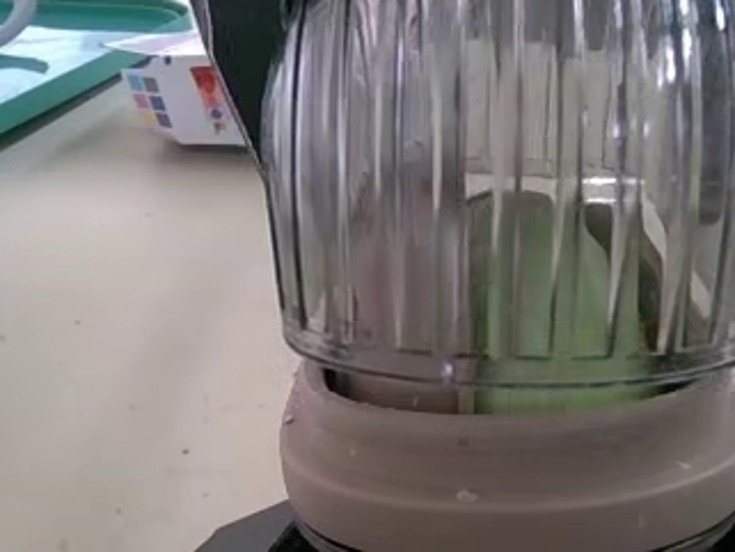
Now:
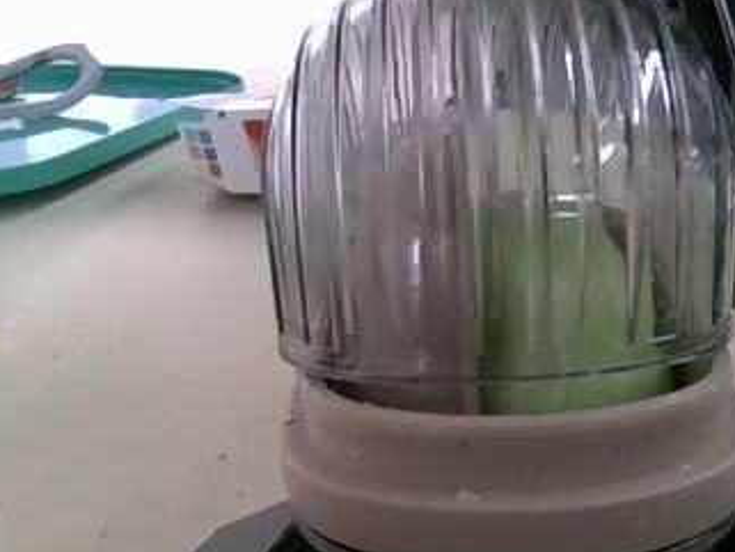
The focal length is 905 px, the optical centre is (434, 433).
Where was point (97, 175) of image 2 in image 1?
[36, 125]
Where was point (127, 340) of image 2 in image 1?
[77, 318]
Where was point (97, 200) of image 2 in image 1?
[38, 153]
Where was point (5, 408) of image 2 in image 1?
out of view
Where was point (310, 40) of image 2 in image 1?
moved
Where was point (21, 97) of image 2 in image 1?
out of view
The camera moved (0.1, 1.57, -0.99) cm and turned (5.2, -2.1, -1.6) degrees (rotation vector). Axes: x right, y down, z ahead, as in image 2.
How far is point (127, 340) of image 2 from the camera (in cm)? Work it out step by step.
In image 1: (77, 318)
Lens distortion: small
Without the rotation = (77, 318) rotated by (-5.2, 2.1, 1.6) degrees = (120, 392)
Parallax in y = 392 - 340 = 52 px
Pixels from centre = 392 - 433 = -41 px
Depth = (focal length * move down - pixels from centre * move ahead) / parallax = (905 * 1.57 - (-41) * (-0.99)) / 52 = (1420.85 - 40.59) / 52 = 1380.26 / 52 = 26.5 cm
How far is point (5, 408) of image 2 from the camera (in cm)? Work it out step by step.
In image 1: out of view, so can't triangulate
Estimated depth ≈ 23.5 cm
